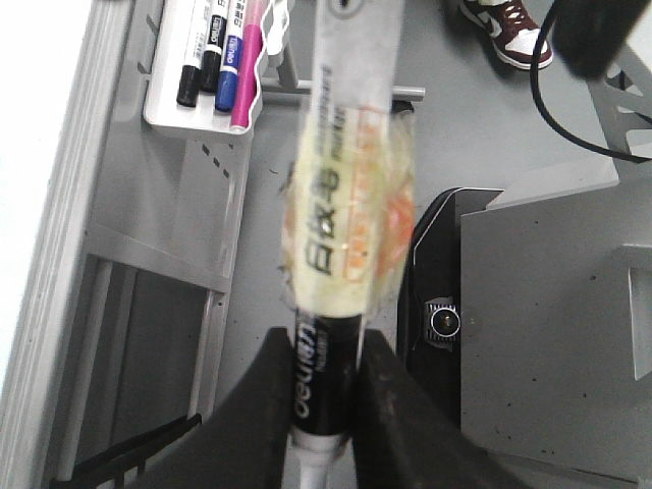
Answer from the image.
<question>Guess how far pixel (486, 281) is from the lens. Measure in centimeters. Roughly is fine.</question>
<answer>76</answer>
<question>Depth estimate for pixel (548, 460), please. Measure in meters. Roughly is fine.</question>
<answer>0.58</answer>
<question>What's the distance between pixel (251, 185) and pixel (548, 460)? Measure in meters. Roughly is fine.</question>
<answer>0.76</answer>
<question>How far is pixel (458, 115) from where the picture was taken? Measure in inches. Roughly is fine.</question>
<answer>44</answer>
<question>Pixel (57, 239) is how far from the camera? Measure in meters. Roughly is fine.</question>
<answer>0.23</answer>
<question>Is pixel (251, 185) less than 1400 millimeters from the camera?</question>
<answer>Yes</answer>
